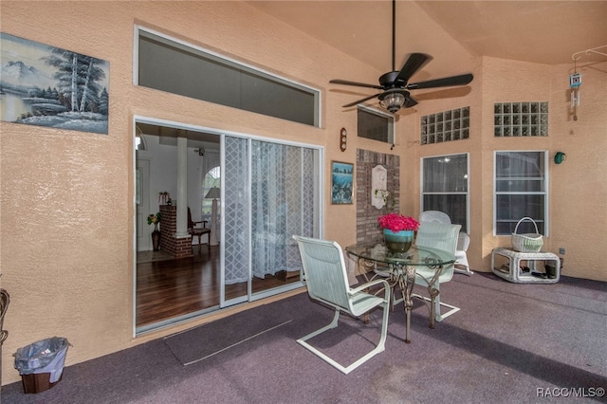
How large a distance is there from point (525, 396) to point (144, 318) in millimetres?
3391

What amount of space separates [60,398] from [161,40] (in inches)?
122

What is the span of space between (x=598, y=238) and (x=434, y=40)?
4060mm

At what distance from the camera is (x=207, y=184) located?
7.73 m

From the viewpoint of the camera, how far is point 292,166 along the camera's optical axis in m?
3.91

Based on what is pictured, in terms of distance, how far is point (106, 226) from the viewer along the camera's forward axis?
7.73 ft

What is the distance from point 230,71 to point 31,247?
2.55 meters

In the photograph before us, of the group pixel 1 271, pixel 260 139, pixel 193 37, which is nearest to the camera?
pixel 1 271

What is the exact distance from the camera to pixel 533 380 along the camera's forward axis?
202 centimetres

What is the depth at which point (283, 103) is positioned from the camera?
3.76 m

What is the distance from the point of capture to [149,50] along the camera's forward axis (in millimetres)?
2719

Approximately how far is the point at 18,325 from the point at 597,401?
406 cm

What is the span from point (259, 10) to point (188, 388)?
3.90 meters

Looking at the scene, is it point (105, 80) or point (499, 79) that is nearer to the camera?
point (105, 80)

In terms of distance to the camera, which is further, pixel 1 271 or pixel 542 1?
pixel 542 1

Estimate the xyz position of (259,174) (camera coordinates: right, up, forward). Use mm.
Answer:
(-580, 368, 3621)

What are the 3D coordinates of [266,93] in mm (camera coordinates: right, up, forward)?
(-488, 1414, 3588)

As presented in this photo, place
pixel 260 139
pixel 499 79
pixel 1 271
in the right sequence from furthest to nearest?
pixel 499 79 → pixel 260 139 → pixel 1 271

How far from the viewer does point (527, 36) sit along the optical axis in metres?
3.92

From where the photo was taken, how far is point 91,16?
2264mm

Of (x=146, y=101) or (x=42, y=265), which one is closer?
(x=42, y=265)

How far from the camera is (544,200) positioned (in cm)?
480

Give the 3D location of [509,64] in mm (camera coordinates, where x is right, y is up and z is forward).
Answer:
(3574, 2391, 4773)
